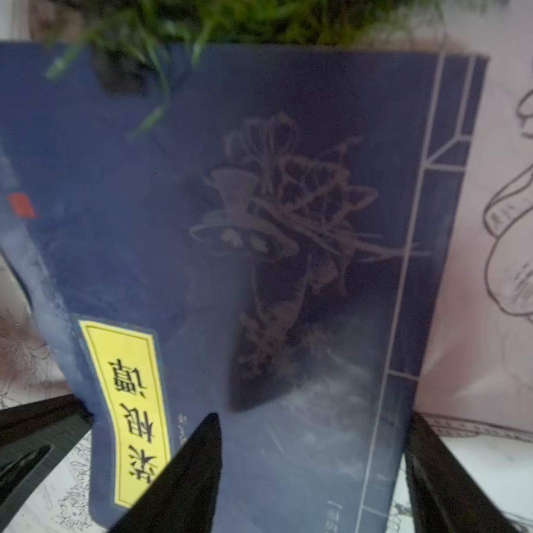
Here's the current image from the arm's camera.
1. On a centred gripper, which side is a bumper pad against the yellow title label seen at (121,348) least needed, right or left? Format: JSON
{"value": "right"}
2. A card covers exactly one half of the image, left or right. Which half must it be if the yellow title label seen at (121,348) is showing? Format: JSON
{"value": "right"}
